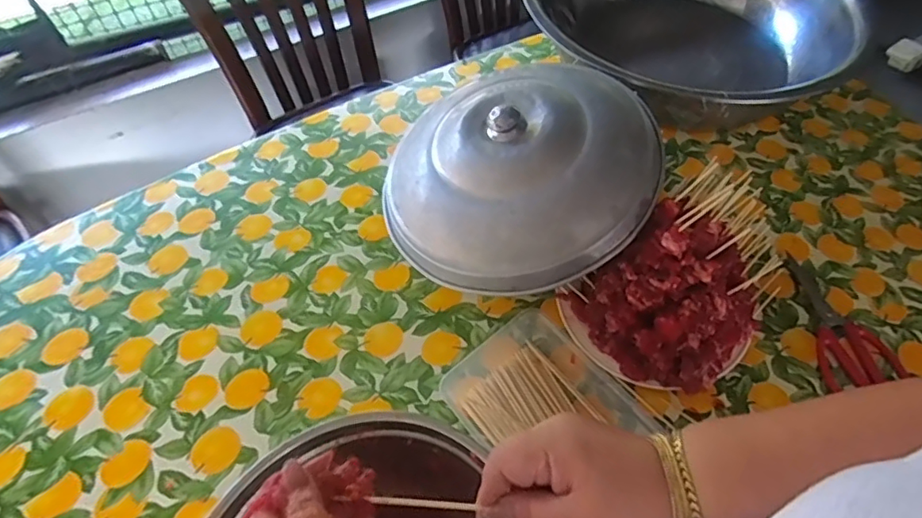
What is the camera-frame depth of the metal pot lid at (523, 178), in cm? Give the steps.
Edge pixels: (384, 178), (664, 178)
Real span parallel to the image plane ≈ 35.3 cm
Span in the image = 664 - 384 = 280 px
Focal length ≈ 560 px
Distance = focal length × real span / span in the image = 560 × 35.3 / 280 = 70.6 cm
